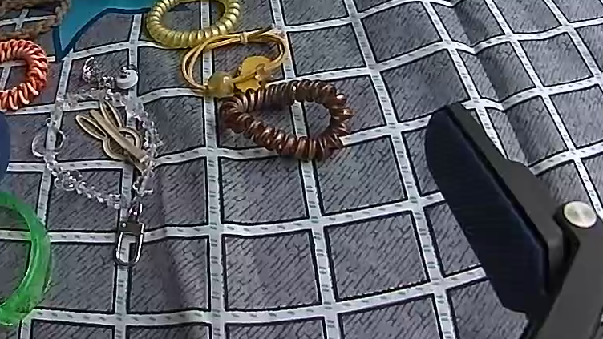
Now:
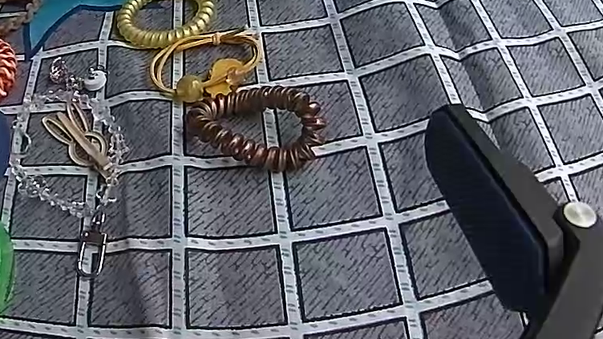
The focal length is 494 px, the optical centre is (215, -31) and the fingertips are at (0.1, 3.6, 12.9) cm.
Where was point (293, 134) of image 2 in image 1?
[321, 125]
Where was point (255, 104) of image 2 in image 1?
[283, 98]
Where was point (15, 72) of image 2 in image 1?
[47, 72]
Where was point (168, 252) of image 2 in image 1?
[205, 238]
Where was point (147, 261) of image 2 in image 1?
[185, 248]
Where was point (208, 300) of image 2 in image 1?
[244, 283]
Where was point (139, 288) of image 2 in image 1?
[177, 274]
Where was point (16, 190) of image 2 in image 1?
[51, 185]
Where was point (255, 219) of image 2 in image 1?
[286, 205]
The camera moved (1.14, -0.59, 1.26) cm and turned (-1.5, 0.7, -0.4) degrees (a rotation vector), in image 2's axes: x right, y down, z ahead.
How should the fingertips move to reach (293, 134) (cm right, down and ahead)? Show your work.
Match in image 1: (321, 125)
Lens distortion: small
Without the rotation = (321, 125) rotated by (1.5, -0.7, 0.4) degrees = (313, 111)
Parallax in y = 111 - 134 = -23 px
Pixels from centre = 111 - (-31) = 142 px
Depth = (focal length × move down - pixels from centre × move ahead) / parallax = (494 × (-0.59) - 142 × 1.26) / (-23) = (-291.46 - 178.92) / (-23) = -470.38 / (-23) = 20.5 cm
Right of the camera ≈ 3.4 cm
Down from the camera ≈ 7.2 cm
Offset = (right, down, depth) - fingertips = (3.4, 7.2, 20.5) - (0.1, 3.6, 12.9) = (3.3, 3.6, 7.6) cm
Is that point where the fingertips would close? no
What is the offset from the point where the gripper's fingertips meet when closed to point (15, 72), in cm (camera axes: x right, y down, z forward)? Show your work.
Match in image 1: (47, 72)
Lens distortion: too large to triangulate
Depth by eye ≈ 26.1 cm
Right of the camera ≈ -11.4 cm
Down from the camera ≈ 5.9 cm
Offset = (right, down, depth) - fingertips = (-11.4, 5.9, 26.1) - (0.1, 3.6, 12.9) = (-11.5, 2.3, 13.2) cm
Is that point where the fingertips would close? no
